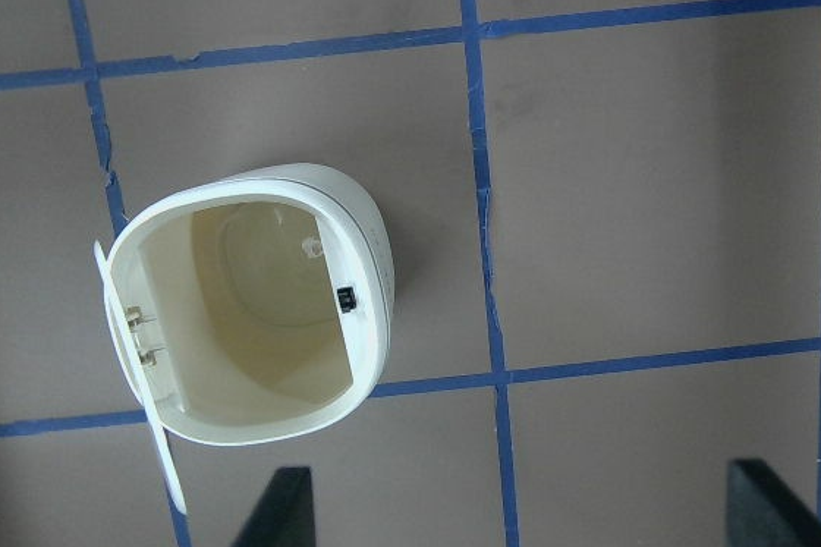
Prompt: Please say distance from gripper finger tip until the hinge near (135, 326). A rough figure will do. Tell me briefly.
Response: About 235 millimeters.

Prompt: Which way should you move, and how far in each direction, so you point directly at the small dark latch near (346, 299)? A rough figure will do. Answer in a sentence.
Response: You'd go 70 millimeters left and 10 millimeters up.

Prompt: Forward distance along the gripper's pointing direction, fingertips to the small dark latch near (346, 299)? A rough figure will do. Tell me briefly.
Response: Something like 170 millimeters.

